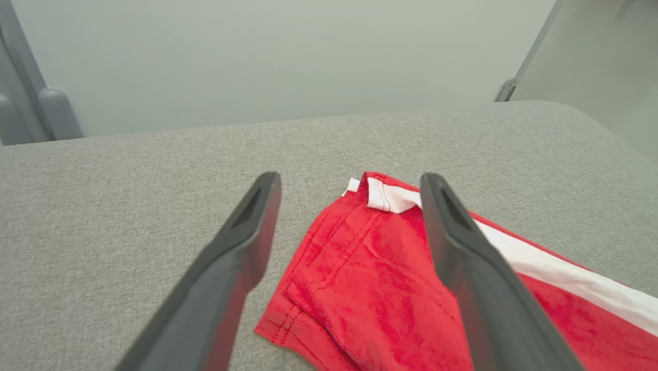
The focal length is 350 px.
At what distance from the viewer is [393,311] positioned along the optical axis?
0.199m

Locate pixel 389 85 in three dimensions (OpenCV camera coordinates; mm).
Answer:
(121, -198, 683)

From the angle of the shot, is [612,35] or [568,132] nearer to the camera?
[568,132]

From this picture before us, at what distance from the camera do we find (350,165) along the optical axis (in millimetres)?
306

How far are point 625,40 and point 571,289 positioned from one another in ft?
7.966

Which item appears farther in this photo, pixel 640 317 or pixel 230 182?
pixel 230 182

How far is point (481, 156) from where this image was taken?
348 mm

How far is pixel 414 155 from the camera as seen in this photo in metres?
0.330

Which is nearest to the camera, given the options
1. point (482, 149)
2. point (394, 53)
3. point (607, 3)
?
point (482, 149)

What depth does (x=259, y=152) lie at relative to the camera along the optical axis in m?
0.306

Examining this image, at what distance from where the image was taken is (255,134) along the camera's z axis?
1.071 feet

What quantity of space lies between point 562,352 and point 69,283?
238 millimetres

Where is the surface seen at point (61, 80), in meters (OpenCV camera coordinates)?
(-0.391, -0.154, 0.503)

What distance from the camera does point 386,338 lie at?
0.611ft

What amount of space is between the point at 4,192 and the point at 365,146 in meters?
0.280

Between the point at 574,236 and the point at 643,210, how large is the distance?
117 mm

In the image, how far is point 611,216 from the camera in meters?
0.315

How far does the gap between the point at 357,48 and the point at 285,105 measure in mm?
165

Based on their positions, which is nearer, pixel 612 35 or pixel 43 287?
pixel 43 287

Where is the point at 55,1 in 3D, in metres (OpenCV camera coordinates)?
(-0.347, -0.233, 0.427)

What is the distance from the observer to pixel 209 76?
0.564m

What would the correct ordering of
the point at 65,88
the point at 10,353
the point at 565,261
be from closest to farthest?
the point at 10,353 → the point at 565,261 → the point at 65,88
